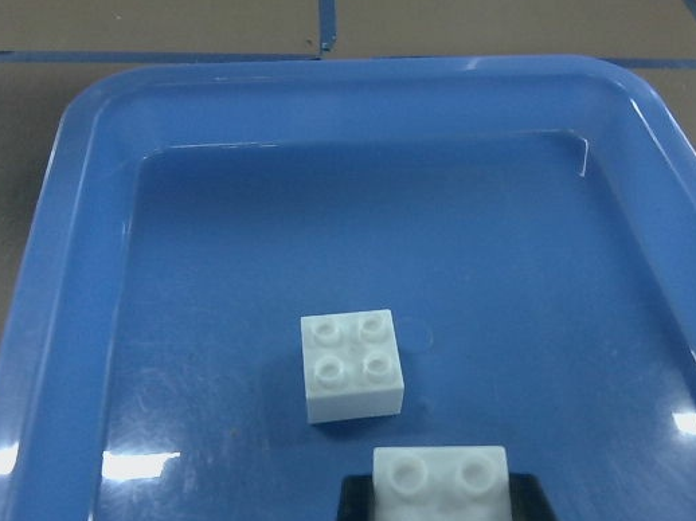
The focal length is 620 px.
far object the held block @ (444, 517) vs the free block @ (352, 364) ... free block
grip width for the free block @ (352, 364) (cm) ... 3.1
